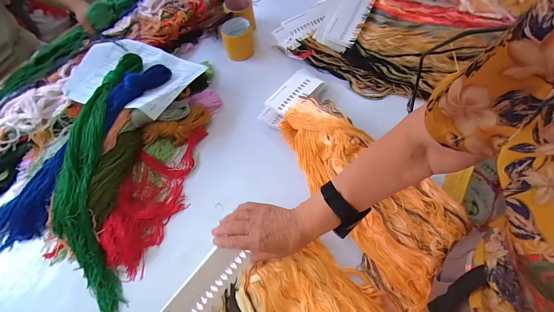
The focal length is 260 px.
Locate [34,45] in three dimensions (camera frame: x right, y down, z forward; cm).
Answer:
(-91.6, -41.6, 98.5)

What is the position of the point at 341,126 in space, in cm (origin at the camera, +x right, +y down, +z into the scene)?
(13.4, -6.2, 54.5)

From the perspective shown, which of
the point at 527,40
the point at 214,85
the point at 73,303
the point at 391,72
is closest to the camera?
the point at 527,40

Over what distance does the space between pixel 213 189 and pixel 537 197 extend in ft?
1.68

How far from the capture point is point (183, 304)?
15.41 inches

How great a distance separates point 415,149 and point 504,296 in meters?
0.17

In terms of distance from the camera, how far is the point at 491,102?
202 mm

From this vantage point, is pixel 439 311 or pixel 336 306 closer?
pixel 439 311

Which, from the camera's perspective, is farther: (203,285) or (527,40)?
(203,285)

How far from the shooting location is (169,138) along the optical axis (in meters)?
0.62

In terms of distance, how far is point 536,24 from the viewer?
0.16 meters

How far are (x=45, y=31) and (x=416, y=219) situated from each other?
2.80m

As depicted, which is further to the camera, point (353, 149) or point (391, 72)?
point (391, 72)

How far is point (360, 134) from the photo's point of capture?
21.41 inches

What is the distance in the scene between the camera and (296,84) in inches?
25.66

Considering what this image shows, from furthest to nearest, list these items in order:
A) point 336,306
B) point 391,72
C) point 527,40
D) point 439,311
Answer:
1. point 391,72
2. point 336,306
3. point 439,311
4. point 527,40

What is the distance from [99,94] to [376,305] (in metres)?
0.68

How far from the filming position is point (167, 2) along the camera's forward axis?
821 millimetres

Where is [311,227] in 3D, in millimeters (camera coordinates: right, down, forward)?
(51, 105, 383)

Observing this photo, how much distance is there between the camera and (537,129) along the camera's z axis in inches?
6.84

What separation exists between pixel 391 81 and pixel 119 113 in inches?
24.88

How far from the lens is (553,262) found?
166mm

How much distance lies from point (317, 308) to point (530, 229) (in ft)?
1.07
